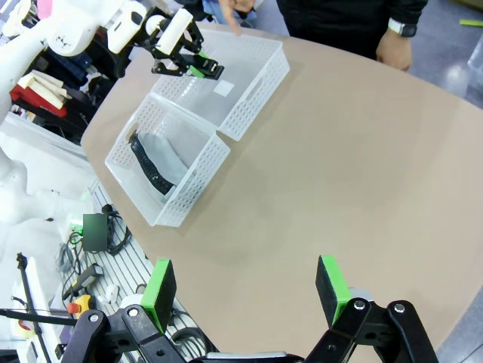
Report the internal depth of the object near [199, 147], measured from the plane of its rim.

71 millimeters.

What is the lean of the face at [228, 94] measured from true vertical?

89 deg.

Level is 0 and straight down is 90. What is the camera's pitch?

54 deg.

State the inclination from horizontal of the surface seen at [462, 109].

0 deg.

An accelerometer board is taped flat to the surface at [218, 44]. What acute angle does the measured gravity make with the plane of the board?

9 deg.

